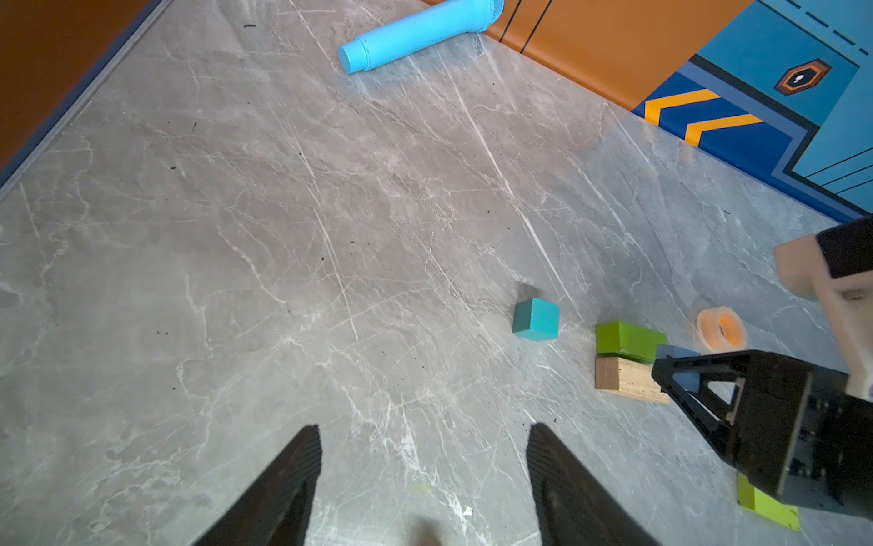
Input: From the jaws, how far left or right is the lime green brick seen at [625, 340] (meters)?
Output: right 0.201
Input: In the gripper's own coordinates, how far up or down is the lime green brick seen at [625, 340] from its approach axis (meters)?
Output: down 0.107
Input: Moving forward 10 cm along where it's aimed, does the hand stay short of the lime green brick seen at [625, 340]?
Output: yes
